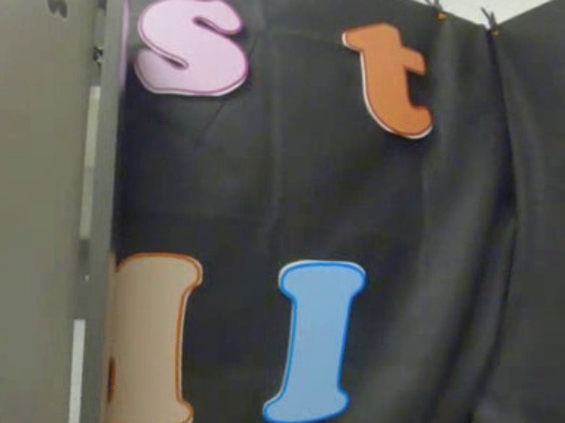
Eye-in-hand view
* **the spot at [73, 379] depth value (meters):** 0.31
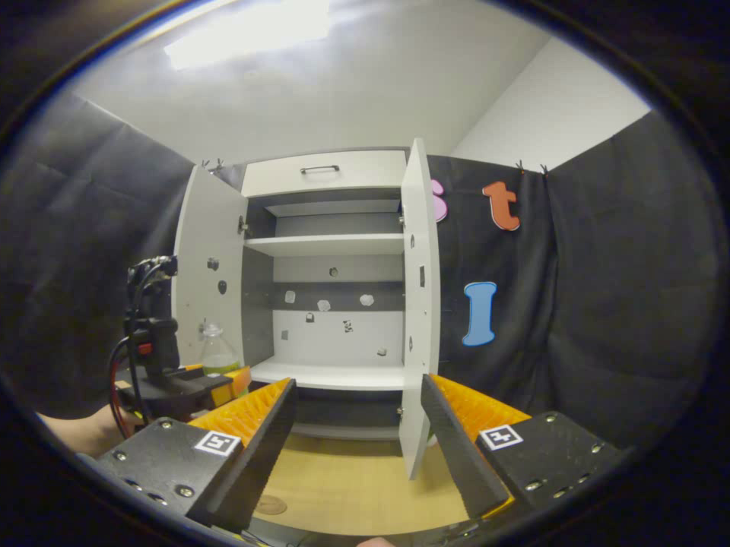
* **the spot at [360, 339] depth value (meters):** 0.90
